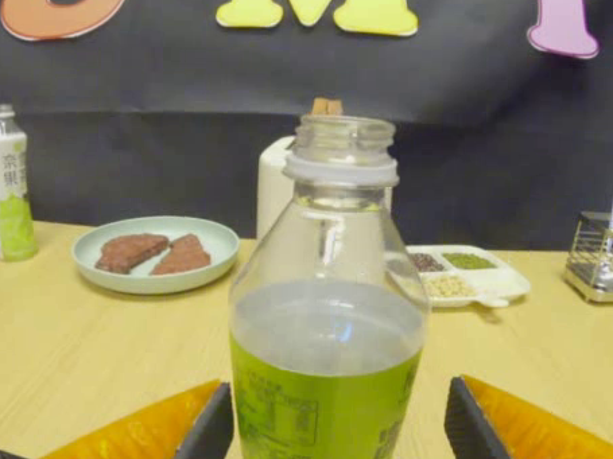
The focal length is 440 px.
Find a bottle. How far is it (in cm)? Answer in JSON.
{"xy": [326, 298], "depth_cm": 11.5}
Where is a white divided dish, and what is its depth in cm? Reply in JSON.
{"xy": [500, 284], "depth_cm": 48.2}
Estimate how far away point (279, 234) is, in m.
0.127
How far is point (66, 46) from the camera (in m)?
0.549
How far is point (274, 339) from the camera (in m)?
0.113
